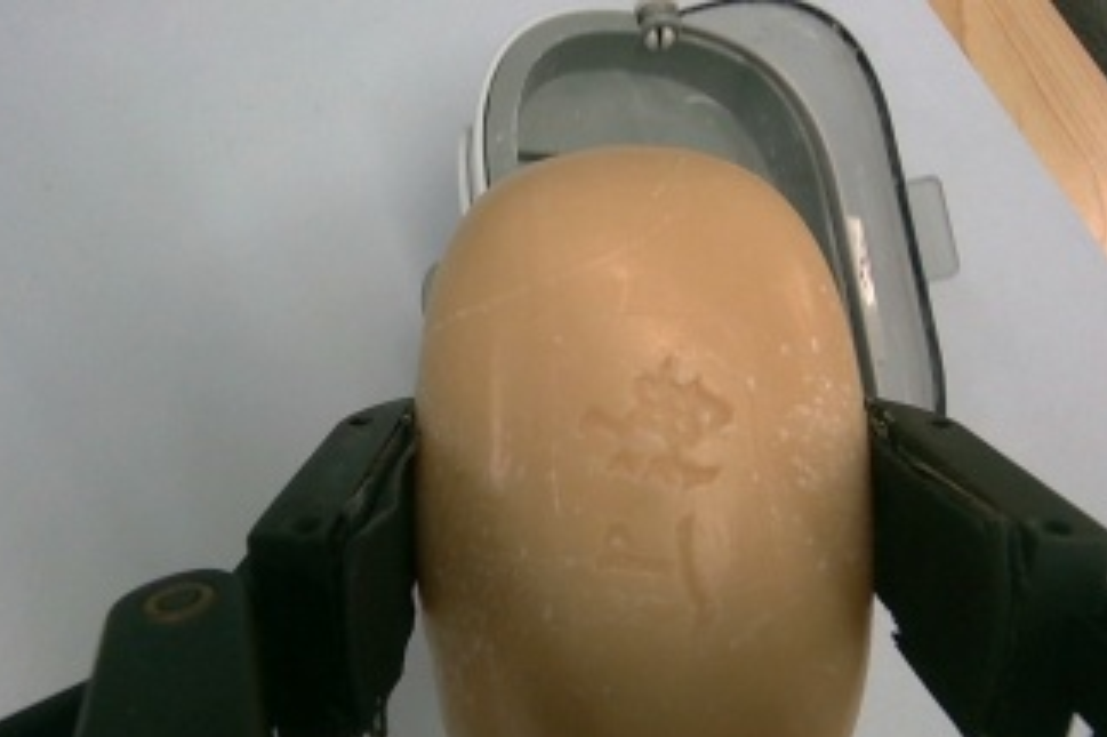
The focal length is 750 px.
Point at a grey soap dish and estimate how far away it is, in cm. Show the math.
Pixel: (882, 221)
Endpoints: (500, 48), (911, 229)
Span in pixels = √((911 - 500)² + (229 - 48)²) = 449 px
Physical span ≈ 9.7 cm
Depth = focal length × physical span / span in pixels = 750 × 9.7 / 449 = 16.2 cm
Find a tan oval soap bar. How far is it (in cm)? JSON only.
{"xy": [642, 478], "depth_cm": 7.1}
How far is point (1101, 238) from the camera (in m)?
0.242
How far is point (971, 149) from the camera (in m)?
0.220
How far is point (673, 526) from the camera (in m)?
0.071
